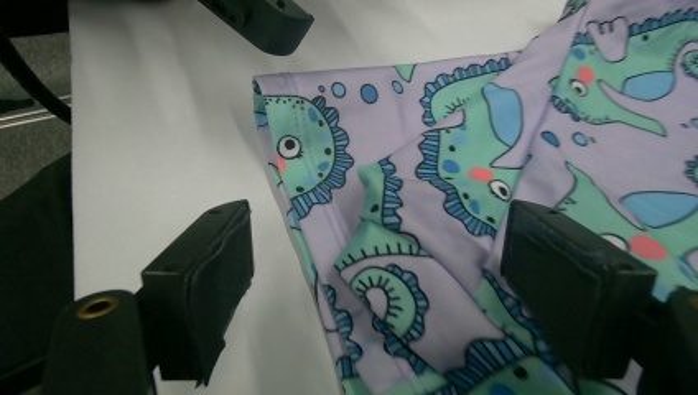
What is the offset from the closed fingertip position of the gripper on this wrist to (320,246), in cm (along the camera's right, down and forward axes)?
(-1.8, 1.0, 0.7)

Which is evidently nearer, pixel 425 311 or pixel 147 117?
pixel 425 311

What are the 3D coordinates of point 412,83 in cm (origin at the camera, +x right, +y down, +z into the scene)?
(2.9, -5.2, 16.2)

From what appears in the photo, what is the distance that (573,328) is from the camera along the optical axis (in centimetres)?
6.8

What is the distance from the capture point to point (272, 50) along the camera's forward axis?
12.2 centimetres

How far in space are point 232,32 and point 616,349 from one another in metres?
0.199

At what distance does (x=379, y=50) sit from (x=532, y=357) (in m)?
0.156

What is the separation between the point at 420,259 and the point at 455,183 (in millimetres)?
39

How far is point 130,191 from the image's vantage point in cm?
13.1

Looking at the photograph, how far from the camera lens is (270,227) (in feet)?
0.414

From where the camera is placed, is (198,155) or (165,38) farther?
(165,38)

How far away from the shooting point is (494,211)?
117mm

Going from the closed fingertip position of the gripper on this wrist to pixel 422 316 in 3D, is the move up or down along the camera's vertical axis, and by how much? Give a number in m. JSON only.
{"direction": "down", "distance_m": 0.025}

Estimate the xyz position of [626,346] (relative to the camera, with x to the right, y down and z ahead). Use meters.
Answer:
(0.050, 0.027, 0.064)

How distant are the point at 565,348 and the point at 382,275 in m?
0.046

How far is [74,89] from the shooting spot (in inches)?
6.18

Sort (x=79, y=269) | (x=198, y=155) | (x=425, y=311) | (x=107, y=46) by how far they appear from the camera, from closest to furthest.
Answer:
1. (x=425, y=311)
2. (x=79, y=269)
3. (x=198, y=155)
4. (x=107, y=46)

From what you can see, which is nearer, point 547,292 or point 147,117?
point 547,292

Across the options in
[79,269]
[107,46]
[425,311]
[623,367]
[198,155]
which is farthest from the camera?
[107,46]

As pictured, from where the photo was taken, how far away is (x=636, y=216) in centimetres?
12.3

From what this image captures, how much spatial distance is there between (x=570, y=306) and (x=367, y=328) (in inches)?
2.07

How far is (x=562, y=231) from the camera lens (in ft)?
0.239

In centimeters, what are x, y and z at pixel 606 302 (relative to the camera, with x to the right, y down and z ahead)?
(4.5, 1.8, 6.2)

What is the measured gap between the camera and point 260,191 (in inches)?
5.28

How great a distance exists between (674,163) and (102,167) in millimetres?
224

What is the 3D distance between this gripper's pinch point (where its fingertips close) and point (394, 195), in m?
0.009

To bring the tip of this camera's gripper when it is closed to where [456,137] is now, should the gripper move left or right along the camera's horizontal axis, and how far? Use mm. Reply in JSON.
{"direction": "right", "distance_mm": 33}
